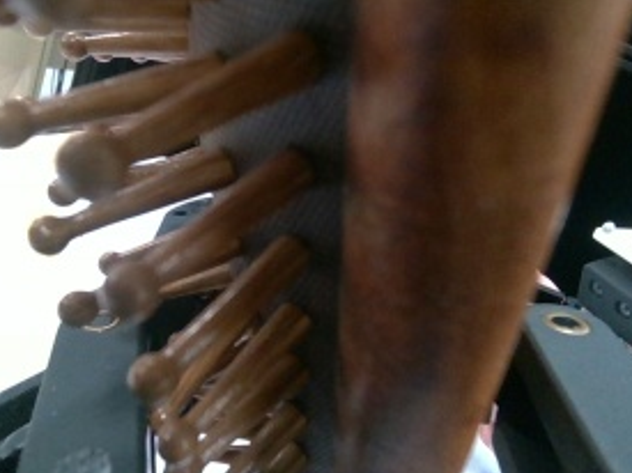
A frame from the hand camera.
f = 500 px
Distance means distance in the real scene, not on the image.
The estimated distance from the point at <316, 212> to the point at <548, 329> is 4.1cm.
In this image, the depth of the point at <548, 329> is roughly 7.8cm.
Measured in 3D, the distance from the point at <120, 382> to the point at <532, 419> is 5.8cm.
From the viewpoint of this photo, the point at <532, 419> is 7.6cm away.
Relative to the camera, the point at <320, 210> sits at a depth of 6.1cm.
